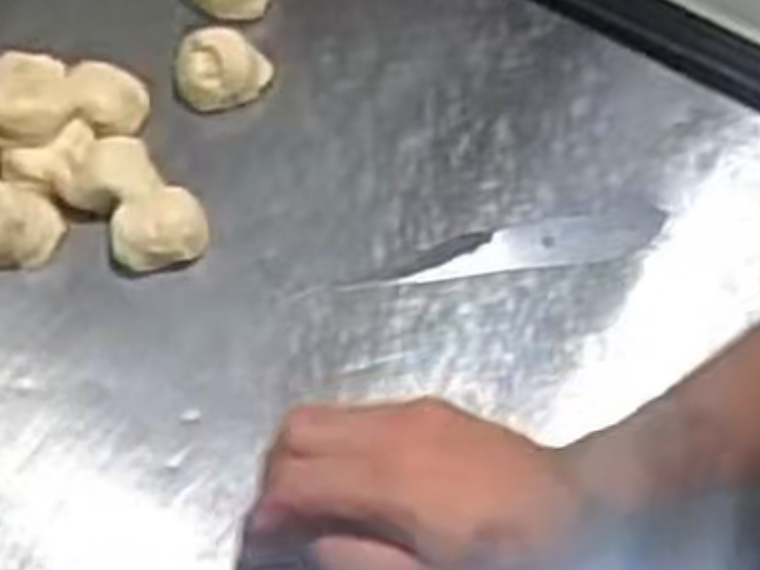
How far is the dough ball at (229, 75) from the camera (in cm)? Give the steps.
Edge pixels: (172, 70), (273, 70)
Actual size ≈ 5.4 cm
Size in pixels = 273 - 172 = 101 px
Focal length ≈ 1480 px
Depth = focal length * actual size / size in pixels = 1480 * 5.4 / 101 = 79.1 cm
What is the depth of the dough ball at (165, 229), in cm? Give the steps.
Edge pixels: (108, 229), (209, 229)
Actual size ≈ 5.0 cm
Size in pixels = 209 - 108 = 101 px
Depth = focal length * actual size / size in pixels = 1480 * 5.0 / 101 = 73.3 cm
